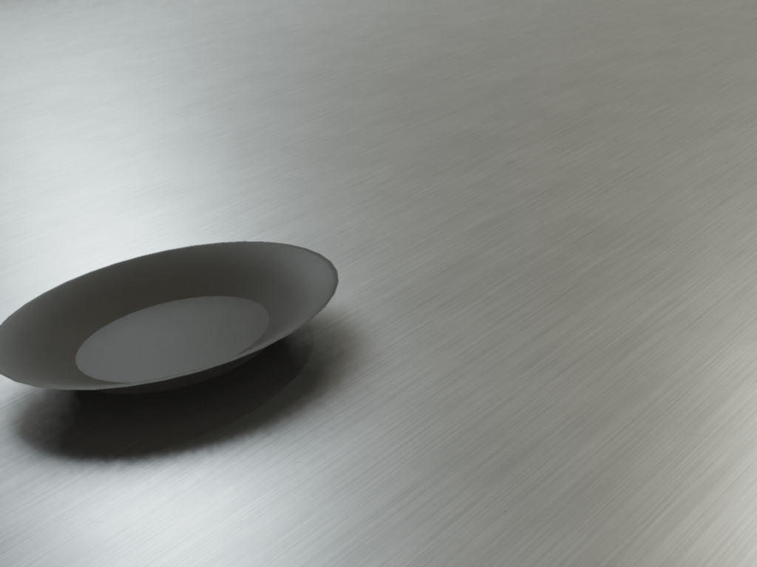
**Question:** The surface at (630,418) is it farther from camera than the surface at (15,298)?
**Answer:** No

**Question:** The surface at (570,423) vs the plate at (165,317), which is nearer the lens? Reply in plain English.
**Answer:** Comparing the surface at (570,423) and the plate at (165,317), the smaller distance from the camera belongs to the surface at (570,423).

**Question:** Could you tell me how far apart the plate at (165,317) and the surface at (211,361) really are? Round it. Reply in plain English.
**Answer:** As the crow flies, the plate at (165,317) to the surface at (211,361) is 7 cm.

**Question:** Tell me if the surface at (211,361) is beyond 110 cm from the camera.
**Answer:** No

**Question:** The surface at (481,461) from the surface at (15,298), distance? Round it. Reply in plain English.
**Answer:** Measured in 3D, the distance from the surface at (481,461) to the surface at (15,298) is 33 cm.

